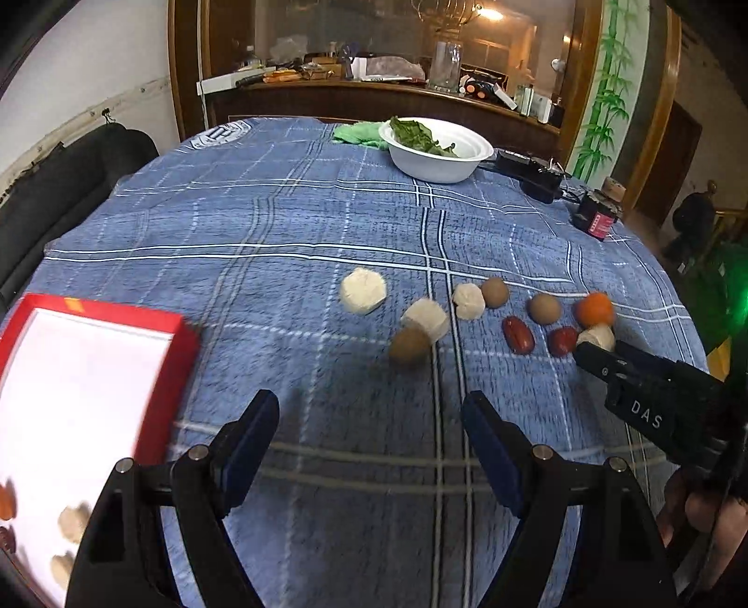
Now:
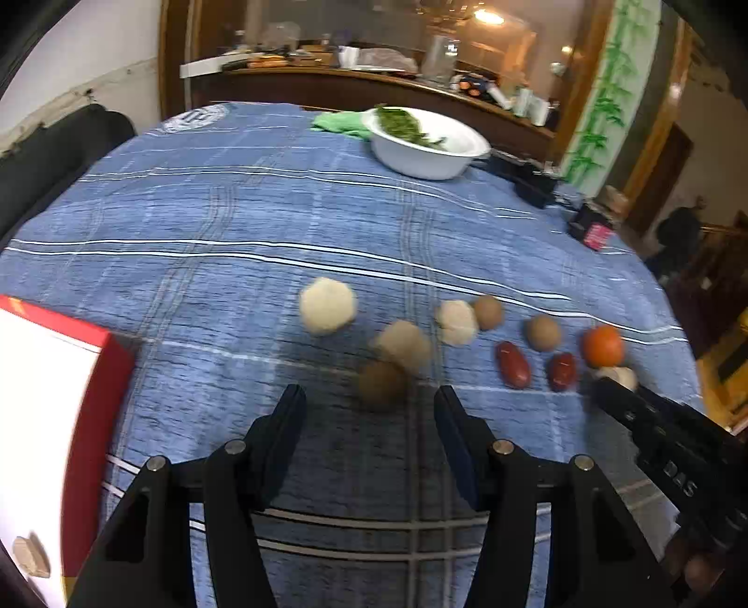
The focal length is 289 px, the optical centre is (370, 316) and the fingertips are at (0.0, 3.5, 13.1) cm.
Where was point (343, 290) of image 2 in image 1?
[375, 279]
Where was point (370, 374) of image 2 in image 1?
[400, 339]
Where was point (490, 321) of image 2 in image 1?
[498, 300]
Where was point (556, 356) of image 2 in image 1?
[558, 329]
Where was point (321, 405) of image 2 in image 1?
[362, 366]
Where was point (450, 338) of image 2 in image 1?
[464, 314]
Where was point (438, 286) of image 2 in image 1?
[453, 274]
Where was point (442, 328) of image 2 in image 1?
[457, 306]
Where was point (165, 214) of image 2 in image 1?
[211, 222]
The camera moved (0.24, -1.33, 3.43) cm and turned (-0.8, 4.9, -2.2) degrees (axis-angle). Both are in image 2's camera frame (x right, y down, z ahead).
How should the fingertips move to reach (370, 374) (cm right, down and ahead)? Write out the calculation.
In image 1: (400, 339)
Lens distortion: small
Without the rotation = (400, 339) rotated by (0.8, -4.9, 2.2) degrees = (374, 335)
Shift in y = 335 - 374 = -39 px
Pixels from centre = 335 - 316 = 19 px
Depth = (focal length * move down - pixels from centre * move ahead) / shift = (289 * (-1.33) - 19 * 3.43) / (-39) = (-384.37 - 65.17) / (-39) = -449.54 / (-39) = 11.5 cm
Right of the camera = (x - centre x) * depth / focal length = (370 - 370) * 11.5 / 289 = 0.0 cm
Down from the camera = (y - centre y) * depth / focal length = (374 - 316) * 11.5 / 289 = 2.3 cm
From the fingertips = (right, down, depth) - fingertips = (0.0, 2.3, 11.5) - (0.0, 3.5, 13.1) = (0.0, -1.2, -1.6) cm
Between the fingers? maybe
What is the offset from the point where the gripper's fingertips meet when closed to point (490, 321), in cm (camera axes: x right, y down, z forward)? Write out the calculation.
In image 1: (498, 300)
Lens distortion: too large to triangulate
Depth by eye ~ 15.0 cm
Right of the camera ~ 6.6 cm
Down from the camera ~ 0.3 cm
From the fingertips = (right, down, depth) - fingertips = (6.6, 0.3, 15.0) - (0.0, 3.5, 13.1) = (6.6, -3.2, 1.9) cm
Between the fingers? no
